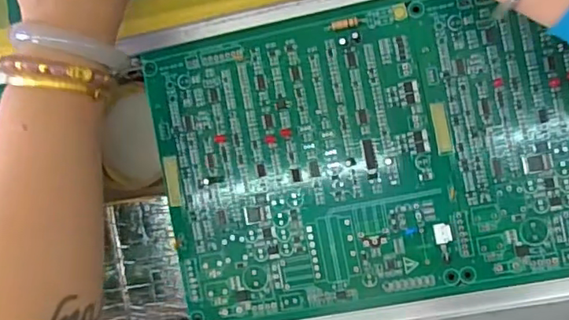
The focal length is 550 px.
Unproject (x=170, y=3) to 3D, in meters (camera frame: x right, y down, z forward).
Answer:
(-0.071, -0.100, 0.362)

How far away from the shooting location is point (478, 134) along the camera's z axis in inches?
13.07

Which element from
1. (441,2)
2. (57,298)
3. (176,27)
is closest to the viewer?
(57,298)

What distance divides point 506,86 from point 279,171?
0.501 ft

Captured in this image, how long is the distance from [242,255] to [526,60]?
0.720 feet

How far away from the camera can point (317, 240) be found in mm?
356

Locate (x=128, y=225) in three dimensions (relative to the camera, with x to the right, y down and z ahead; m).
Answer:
(-0.130, 0.055, 0.486)

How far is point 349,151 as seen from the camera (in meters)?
0.350

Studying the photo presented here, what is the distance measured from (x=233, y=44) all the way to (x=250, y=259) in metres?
0.142

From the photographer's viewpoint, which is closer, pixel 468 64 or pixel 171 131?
pixel 468 64

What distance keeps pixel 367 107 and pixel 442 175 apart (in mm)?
64

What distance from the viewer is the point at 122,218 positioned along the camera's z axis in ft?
1.600

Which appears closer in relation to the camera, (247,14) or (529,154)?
(529,154)

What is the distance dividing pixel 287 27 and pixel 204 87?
68mm

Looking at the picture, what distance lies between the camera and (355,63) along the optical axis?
1.143ft

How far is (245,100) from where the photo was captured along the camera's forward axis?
0.366 metres

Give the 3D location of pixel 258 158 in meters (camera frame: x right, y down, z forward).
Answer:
(-0.016, -0.001, 0.365)

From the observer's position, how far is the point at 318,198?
1.165ft

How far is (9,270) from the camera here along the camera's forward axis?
29.2cm

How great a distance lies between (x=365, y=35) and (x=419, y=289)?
6.51 inches

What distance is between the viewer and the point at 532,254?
32.5cm

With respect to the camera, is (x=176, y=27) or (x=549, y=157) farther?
(x=176, y=27)

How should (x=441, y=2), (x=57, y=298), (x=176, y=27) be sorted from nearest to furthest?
(x=57, y=298) < (x=441, y=2) < (x=176, y=27)
